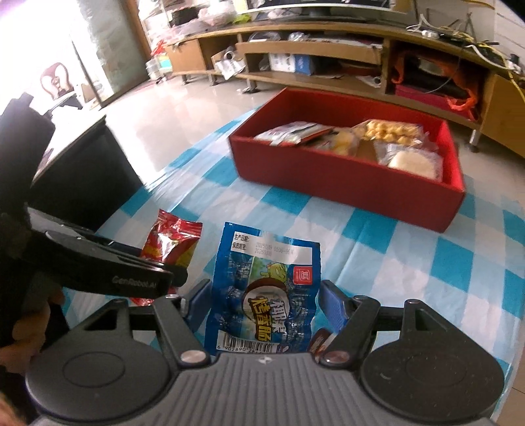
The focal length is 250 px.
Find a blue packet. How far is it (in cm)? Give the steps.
Location: (266, 277)
Endpoints: (212, 287), (315, 302)
Span in the image = sqrt((315 - 212)^2 + (302 - 287)^2) = 104 px
Real span: about 5.9 cm
Depth = focal length * real span / span in the image = 250 * 5.9 / 104 = 14.2 cm
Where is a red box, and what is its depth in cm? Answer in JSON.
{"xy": [358, 182], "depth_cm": 24.9}
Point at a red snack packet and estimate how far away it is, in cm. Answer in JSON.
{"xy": [174, 237], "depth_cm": 20.8}
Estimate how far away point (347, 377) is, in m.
0.048
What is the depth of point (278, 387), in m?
0.046
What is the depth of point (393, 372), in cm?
4.6
